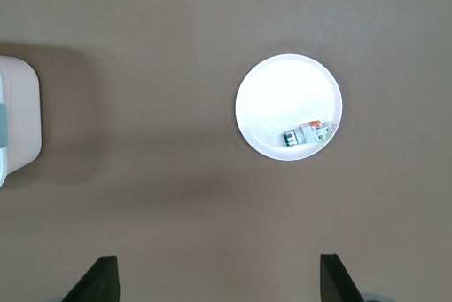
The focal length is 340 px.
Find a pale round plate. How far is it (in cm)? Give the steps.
Location: (288, 91)
Edges: (288, 54), (288, 160)
Apparent size = 160 - 54 = 106 px
Real size ≈ 18.3 cm
Depth = focal length × real size / apparent size = 340 × 18.3 / 106 = 58.7 cm
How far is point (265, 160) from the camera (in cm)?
62.7
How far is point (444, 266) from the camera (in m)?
0.65
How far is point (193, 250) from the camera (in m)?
0.67
